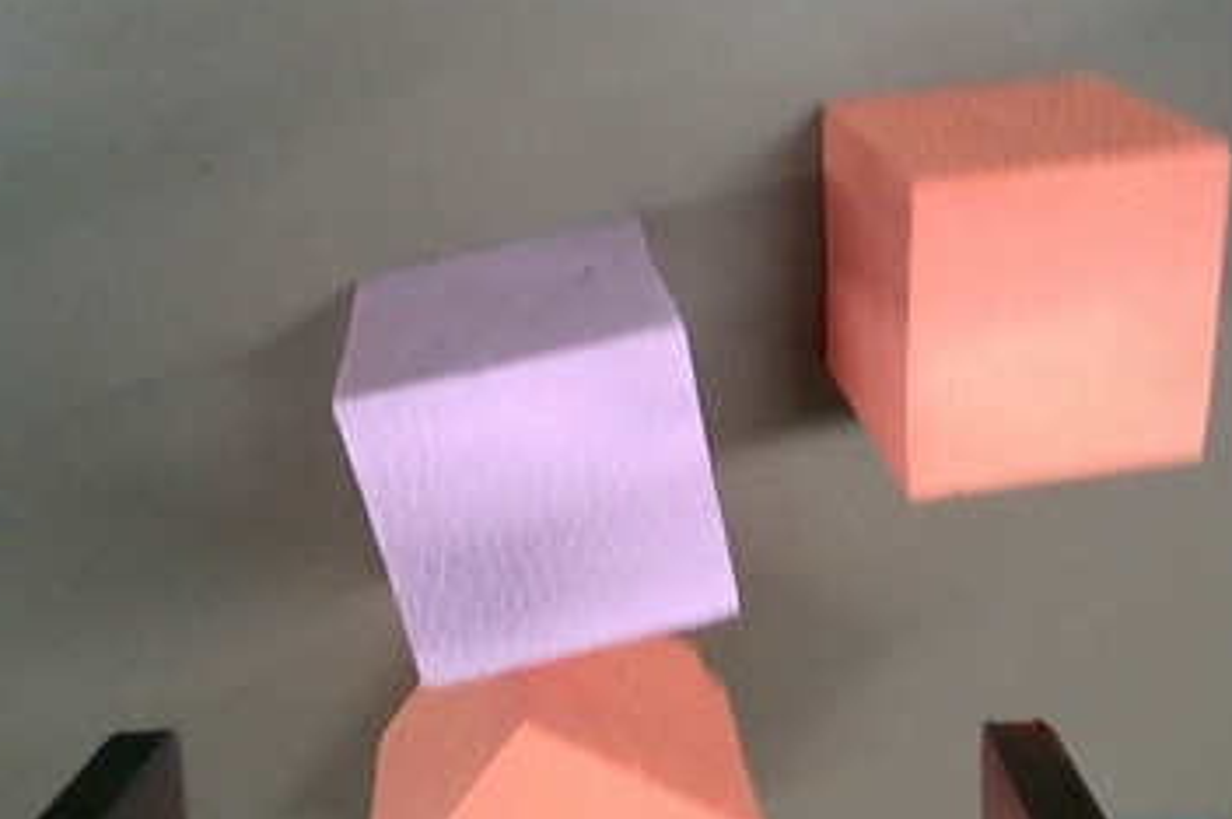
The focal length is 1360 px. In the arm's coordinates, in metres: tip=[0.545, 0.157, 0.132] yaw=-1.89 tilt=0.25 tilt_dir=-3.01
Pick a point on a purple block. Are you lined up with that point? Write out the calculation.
Purple block: at (516, 397)
Spot straight below the gripper: (560, 445)
Error right in the picture ≈ -0.008 m
Error up in the picture ≈ 0.010 m
Picture right, in the arm's axes = (cos(yaw), sin(yaw)) = (cos(-1.89), sin(-1.89)) = (-0.314, -0.949)
Picture up, in the arm's axes = (-sin(yaw), cos(yaw)) = (0.949, -0.314)
Move = error right * picture right + error up * picture up = -0.008 * (-0.314, -0.949) + 0.010 * (0.949, -0.314) = (0.012, 0.004) m
Goal = tip + move = (0.545, 0.157) + (0.012, 0.004) = (0.557, 0.161) m
Distance to move = sqrt(0.012^2 + 0.004^2) = 0.013 m
Lined up (within 0.02 m)? 0.013 < 0.02, so yes
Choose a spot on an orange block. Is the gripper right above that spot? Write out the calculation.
Orange block: at (1030, 229)
Spot straight below the gripper: (560, 445)
Error right in the picture ≈ 0.084 m
Error up in the picture ≈ 0.033 m
Picture right, in the arm's axes = (cos(yaw), sin(yaw)) = (cos(-1.89), sin(-1.89)) = (-0.314, -0.949)
Picture up, in the arm's axes = (-sin(yaw), cos(yaw)) = (0.949, -0.314)
Move = error right * picture right + error up * picture up = 0.084 * (-0.314, -0.949) + 0.033 * (0.949, -0.314) = (0.005, -0.090) m
Goal = tip + move = (0.545, 0.157) + (0.005, -0.090) = (0.550, 0.067) m
Distance to move = sqrt(0.005^2 + (-0.090)^2) = 0.090 m
Lined up (within 0.02 m)? 0.090 >= 0.02, so no
